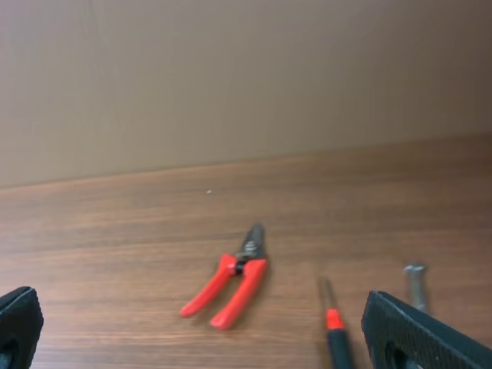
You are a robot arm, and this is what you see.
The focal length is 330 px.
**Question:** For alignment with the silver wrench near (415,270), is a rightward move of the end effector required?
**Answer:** Yes.

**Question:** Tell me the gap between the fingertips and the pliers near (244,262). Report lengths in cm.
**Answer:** 28.0cm.

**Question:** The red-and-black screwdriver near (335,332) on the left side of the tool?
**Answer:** No.

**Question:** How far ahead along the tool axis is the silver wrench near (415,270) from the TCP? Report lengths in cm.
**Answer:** 19.3cm.

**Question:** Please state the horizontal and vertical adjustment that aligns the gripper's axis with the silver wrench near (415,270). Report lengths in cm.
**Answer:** Right 21.2cm and down 14.4cm.

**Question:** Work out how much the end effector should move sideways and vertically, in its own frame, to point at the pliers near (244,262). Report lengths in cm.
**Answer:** Right 4.5cm and down 16.0cm.

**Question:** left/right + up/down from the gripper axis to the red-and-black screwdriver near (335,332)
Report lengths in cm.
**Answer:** Right 10.8cm and down 15.0cm.

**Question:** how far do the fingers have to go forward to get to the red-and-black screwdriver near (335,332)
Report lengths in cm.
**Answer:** 12.3cm.

